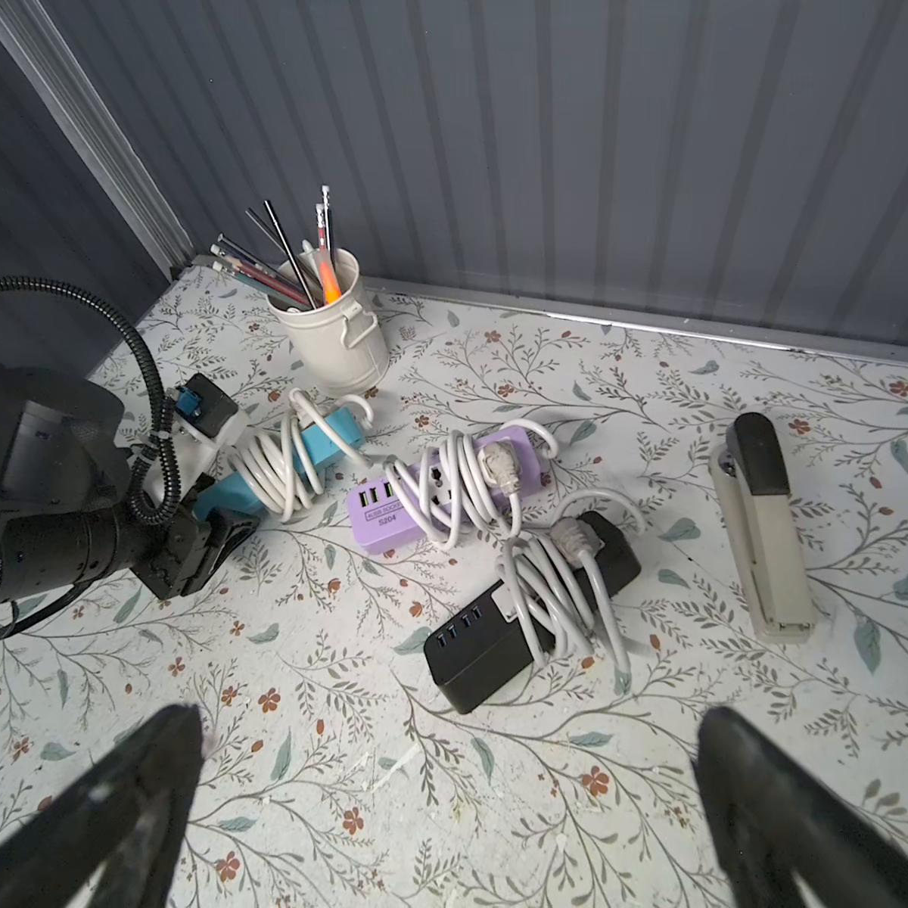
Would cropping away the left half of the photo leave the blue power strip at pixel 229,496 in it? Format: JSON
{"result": "no"}
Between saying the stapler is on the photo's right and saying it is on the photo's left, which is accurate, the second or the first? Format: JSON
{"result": "the first"}
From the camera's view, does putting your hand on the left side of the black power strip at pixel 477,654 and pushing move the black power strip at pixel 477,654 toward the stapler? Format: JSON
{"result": "yes"}
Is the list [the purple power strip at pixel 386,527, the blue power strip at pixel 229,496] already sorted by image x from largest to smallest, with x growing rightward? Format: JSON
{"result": "yes"}
